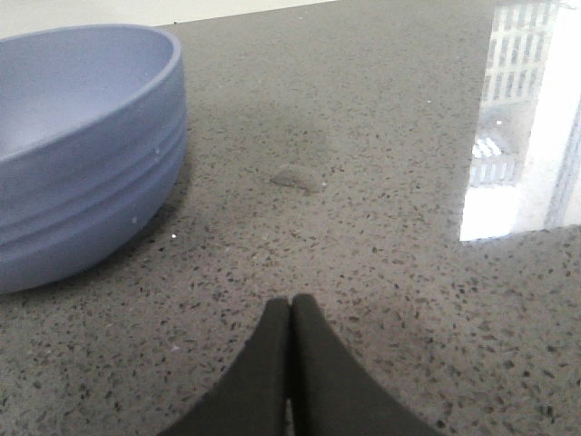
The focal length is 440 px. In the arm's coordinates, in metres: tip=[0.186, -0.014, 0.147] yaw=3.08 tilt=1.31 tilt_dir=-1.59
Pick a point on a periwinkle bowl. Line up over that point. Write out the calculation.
Periwinkle bowl: at (72, 135)
Where the gripper would land: (311, 394)
Error right in the image ≈ -0.061 m
Error up in the image ≈ 0.047 m
Image right, in the arm's axes = (cos(yaw), sin(yaw)) = (cos(3.08), sin(3.08)) = (-0.998, 0.062)
Image up, in the arm's axes = (-sin(yaw), cos(yaw)) = (-0.062, -0.998)
Move = error right × image right + error up × image up = -0.061 × (-0.998, 0.062) + 0.047 × (-0.062, -0.998) = (0.058, -0.051) m
New position = tip + move = (0.186, -0.014) + (0.058, -0.051) = (0.244, -0.065) m
Distance to move = √(0.058² + (-0.051)²) = 0.077 m
Lined up before moving (within 0.02 m)? 0.077 ≥ 0.02, so no
